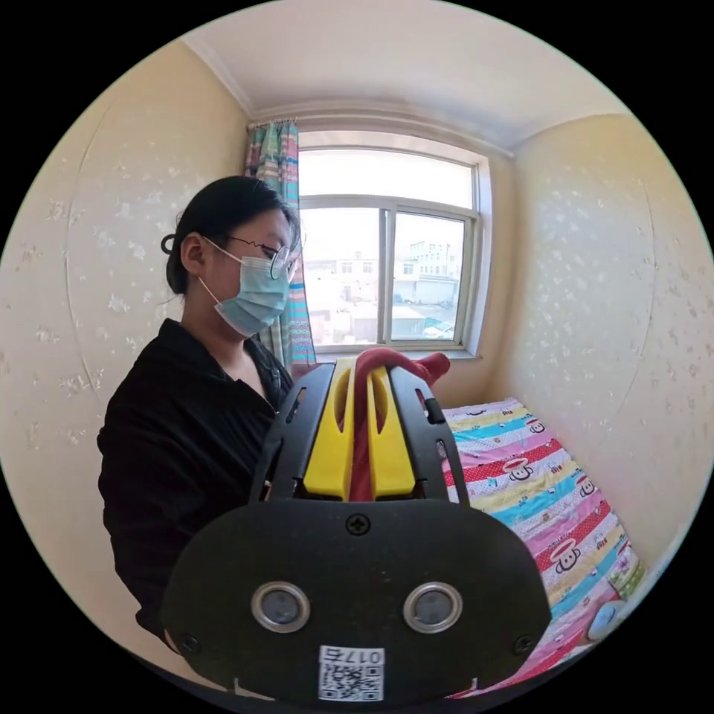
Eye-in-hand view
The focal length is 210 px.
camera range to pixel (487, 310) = 1.64 m.
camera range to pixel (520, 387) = 1.54 m.
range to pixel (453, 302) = 1.84 m.
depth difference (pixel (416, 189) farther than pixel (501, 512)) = 0.69 m.
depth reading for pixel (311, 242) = 1.51 m.
